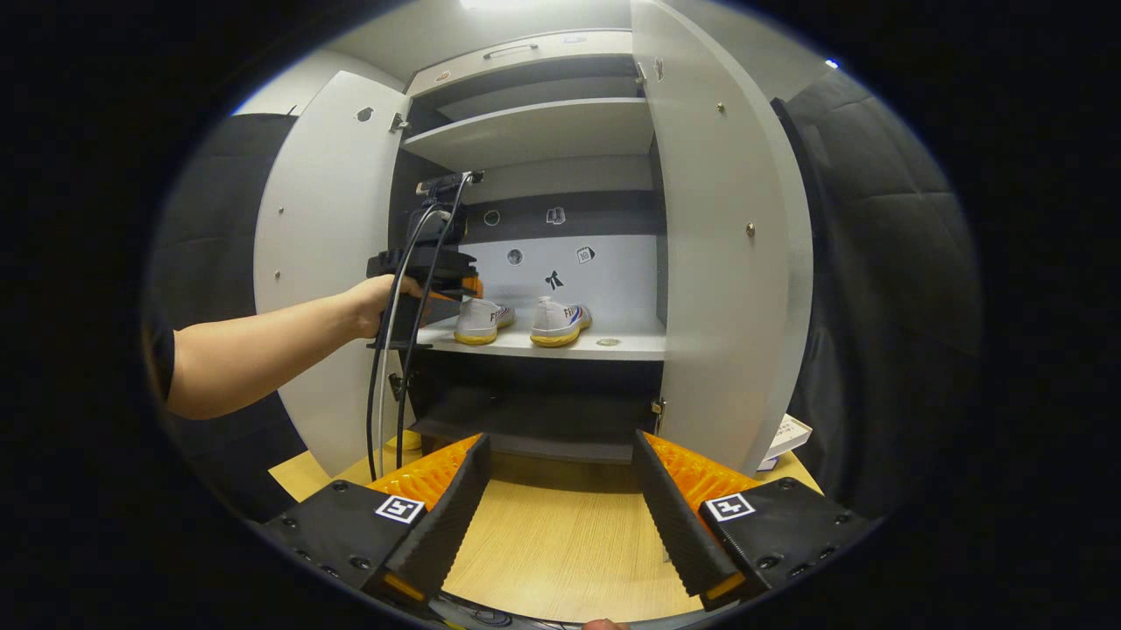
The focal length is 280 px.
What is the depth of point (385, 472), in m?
0.41
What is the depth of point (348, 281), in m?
0.34
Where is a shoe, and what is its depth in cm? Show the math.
Position in the image: (562, 320)
Opposite edges: (534, 318), (581, 329)
Size in pixels = √((581 - 534)² + (329 - 318)²) = 48 px
Actual size ≈ 7.0 cm
Distance from the camera = focal length · actual size / size in pixels = 280 · 7.0 / 48 = 40.8 cm
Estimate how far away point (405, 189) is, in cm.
43.2
